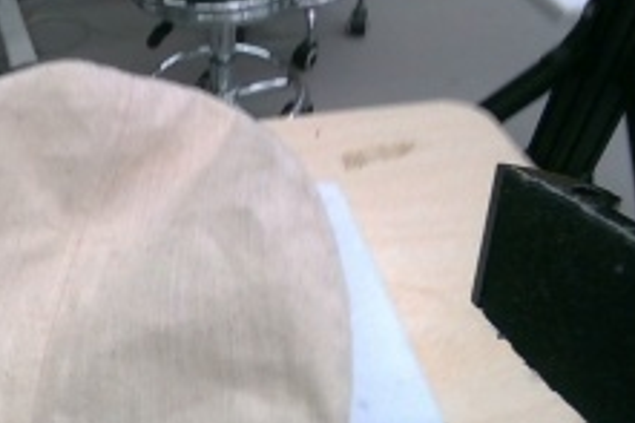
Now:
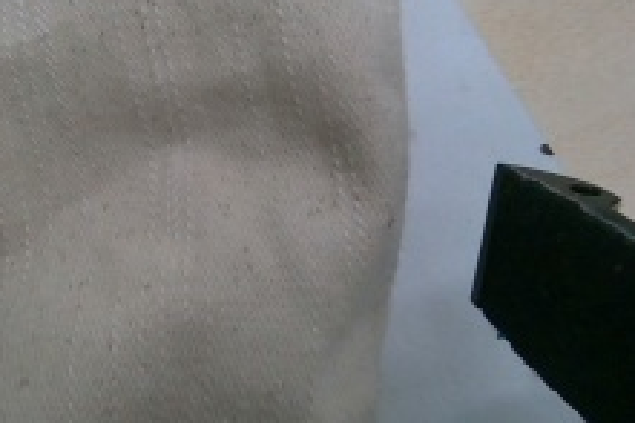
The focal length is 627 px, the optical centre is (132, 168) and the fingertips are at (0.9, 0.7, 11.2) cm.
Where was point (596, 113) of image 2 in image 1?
[485, 413]
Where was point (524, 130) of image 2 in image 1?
[430, 416]
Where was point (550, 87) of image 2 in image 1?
[458, 391]
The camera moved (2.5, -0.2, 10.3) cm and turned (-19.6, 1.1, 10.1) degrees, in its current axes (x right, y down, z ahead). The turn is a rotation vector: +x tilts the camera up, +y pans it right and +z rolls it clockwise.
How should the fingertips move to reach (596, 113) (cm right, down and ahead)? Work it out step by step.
Same point in image 1: (485, 413)
Lens distortion: small
Corrected for the turn = (485, 413) rotated by (19.6, -1.1, -10.1) degrees = (468, 128)
Shift in x = 468 - 596 = -128 px
Pixels from centre = 468 - 132 = 336 px
Depth = (focal length · move right - pixels from centre · move ahead) / shift = (627 · 2.5 - 336 · 10.3) / (-128) = (1567.5 - 3460.8) / (-128) = -1893.3 / (-128) = 14.8 cm
Right of the camera = (x - centre x) · depth / focal length = (596 - 132) · 14.8 / 627 = 11.0 cm
Down from the camera = (y - centre y) · depth / focal length = (113 - 168) · 14.8 / 627 = -1.3 cm
From the fingertips = (right, down, depth) - fingertips = (11.0, -1.3, 14.8) - (0.9, 0.7, 11.2) = (10.1, -2.0, 3.6) cm
Would closing now pinch that exact spot? no
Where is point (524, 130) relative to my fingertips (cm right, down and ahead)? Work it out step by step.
Same point in image 1: (430, 416)
Lens distortion: small
Corrected for the turn = (430, 416) rotated by (19.6, -1.1, -10.1) degrees = (417, 139)
Shift in x = 417 - 524 = -107 px
Pixels from centre = 417 - 132 = 285 px
Depth = (focal length · move right - pixels from centre · move ahead) / shift = (627 · 2.5 - 285 · 10.3) / (-107) = (1567.5 - 2935.5) / (-107) = -1368 / (-107) = 12.8 cm
Right of the camera = (x - centre x) · depth / focal length = (524 - 132) · 12.8 / 627 = 8.0 cm
Down from the camera = (y - centre y) · depth / focal length = (130 - 168) · 12.8 / 627 = -0.8 cm
From the fingertips = (right, down, depth) - fingertips = (8.0, -0.8, 12.8) - (0.9, 0.7, 11.2) = (7.1, -1.5, 1.6) cm
Would closing now pinch that exact spot? no
